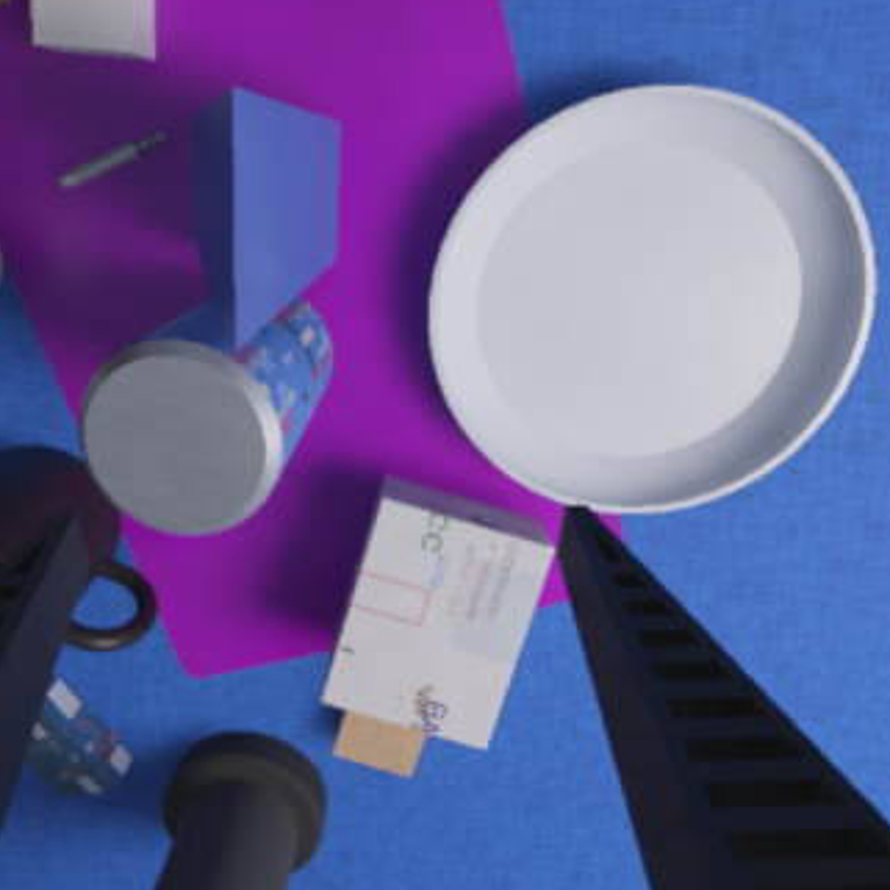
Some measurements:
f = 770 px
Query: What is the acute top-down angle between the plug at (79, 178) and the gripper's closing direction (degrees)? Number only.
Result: 22
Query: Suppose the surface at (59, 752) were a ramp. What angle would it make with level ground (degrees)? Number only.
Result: 22
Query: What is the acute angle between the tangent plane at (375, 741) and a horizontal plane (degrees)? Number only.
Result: 0
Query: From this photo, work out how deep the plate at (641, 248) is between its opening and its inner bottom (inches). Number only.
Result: 0.7
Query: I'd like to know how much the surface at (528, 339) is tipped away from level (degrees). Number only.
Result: 0
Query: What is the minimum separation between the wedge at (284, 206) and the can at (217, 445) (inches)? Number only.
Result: 0.5
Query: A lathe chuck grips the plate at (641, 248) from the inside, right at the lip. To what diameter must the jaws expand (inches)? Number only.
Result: 6.7
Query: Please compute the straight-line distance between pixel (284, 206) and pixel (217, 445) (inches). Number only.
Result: 3.0
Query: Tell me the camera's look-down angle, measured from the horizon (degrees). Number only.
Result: 69
